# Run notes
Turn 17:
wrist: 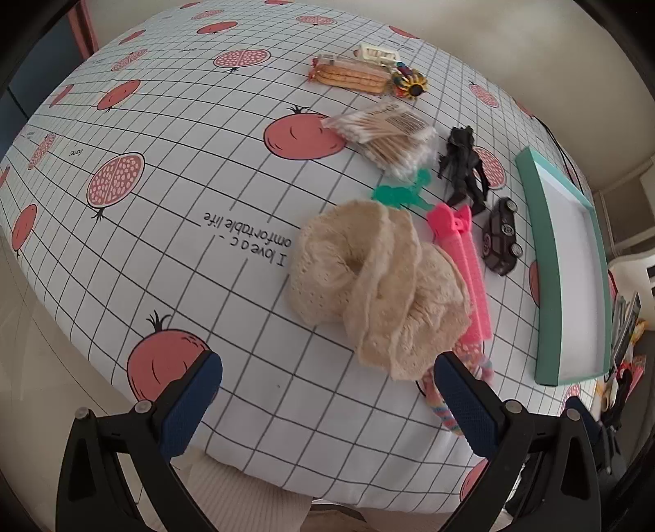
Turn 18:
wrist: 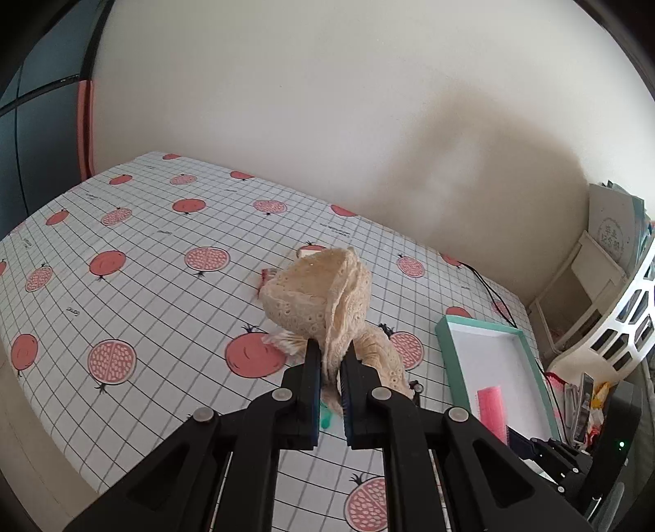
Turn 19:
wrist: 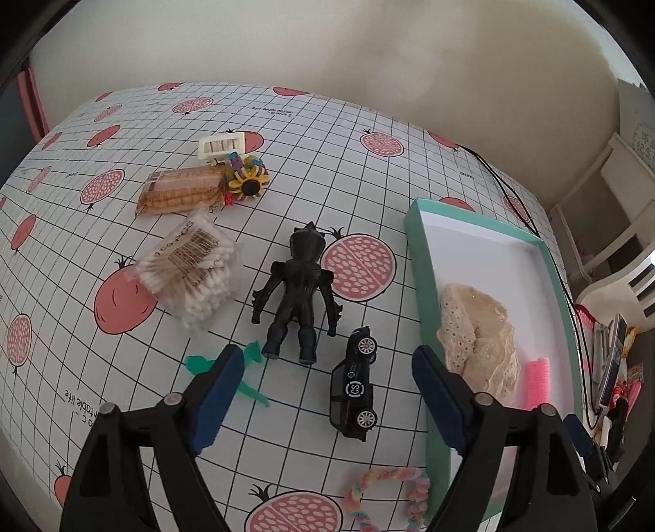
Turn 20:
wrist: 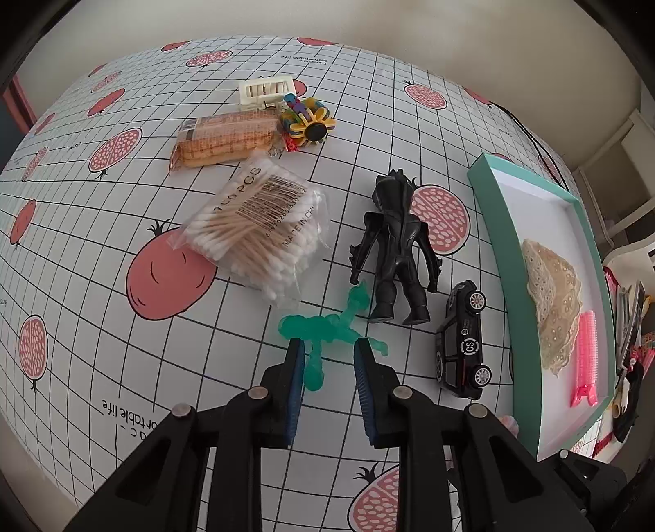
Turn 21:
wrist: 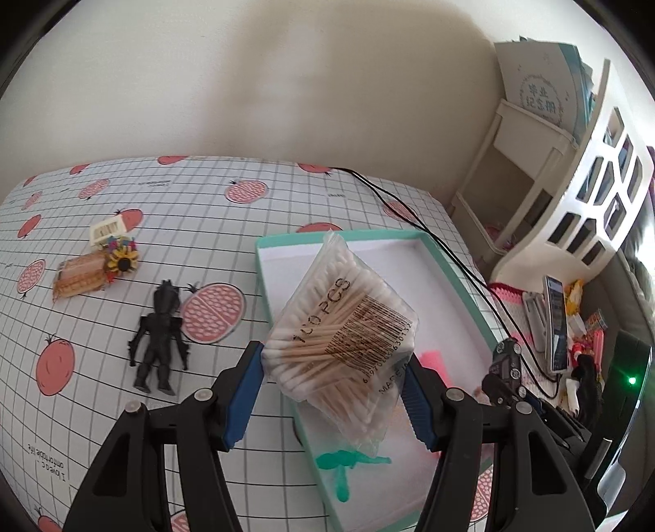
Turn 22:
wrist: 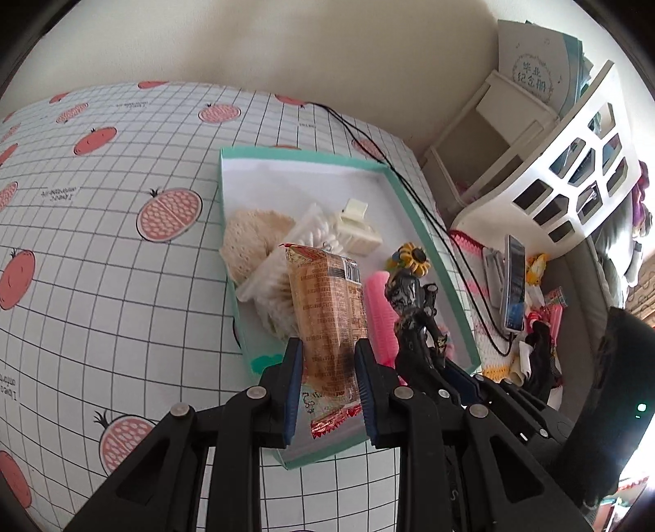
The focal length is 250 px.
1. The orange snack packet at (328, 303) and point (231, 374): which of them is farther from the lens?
point (231, 374)
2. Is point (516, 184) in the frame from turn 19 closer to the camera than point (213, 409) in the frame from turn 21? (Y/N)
N
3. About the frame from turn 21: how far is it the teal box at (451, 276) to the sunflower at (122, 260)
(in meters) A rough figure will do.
0.39 meters
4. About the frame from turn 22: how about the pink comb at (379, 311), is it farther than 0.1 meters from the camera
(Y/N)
Y
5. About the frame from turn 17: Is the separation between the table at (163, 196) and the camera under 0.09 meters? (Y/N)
N
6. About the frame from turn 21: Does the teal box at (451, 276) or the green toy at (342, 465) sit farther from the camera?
the teal box
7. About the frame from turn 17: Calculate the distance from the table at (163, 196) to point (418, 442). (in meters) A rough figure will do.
0.24 meters
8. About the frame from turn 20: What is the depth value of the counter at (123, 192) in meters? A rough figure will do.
0.15 meters
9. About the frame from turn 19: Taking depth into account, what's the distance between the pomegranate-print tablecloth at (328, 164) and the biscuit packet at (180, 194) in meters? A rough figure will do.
0.16 meters
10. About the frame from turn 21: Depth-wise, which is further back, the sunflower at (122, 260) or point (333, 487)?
the sunflower at (122, 260)
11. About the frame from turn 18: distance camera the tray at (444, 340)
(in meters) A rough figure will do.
0.33 meters
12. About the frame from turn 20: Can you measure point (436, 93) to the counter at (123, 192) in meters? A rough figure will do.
0.40 meters
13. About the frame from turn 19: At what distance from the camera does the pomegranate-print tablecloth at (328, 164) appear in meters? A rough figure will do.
0.27 meters
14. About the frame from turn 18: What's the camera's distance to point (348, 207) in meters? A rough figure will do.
0.64 meters
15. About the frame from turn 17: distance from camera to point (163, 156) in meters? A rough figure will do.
0.15 meters
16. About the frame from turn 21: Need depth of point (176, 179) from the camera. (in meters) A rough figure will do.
0.34 meters
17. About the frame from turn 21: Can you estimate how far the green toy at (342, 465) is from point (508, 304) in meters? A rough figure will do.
0.35 meters
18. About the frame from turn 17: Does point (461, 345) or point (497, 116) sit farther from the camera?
point (497, 116)
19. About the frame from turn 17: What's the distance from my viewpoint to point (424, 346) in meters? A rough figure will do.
0.13 meters
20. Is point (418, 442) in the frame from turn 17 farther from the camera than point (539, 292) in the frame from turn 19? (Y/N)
N
